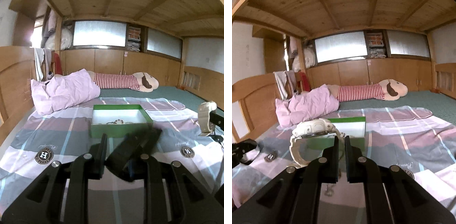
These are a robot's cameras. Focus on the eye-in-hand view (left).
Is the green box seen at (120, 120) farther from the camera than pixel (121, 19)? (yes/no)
no

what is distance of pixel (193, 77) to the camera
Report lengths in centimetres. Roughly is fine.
roughly 123 cm

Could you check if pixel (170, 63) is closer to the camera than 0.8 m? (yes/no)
no

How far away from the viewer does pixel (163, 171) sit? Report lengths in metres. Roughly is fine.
roughly 0.06 m

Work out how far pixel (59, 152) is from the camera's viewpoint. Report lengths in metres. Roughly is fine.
roughly 0.35 m

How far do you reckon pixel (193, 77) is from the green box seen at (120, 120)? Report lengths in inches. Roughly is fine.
roughly 59 in

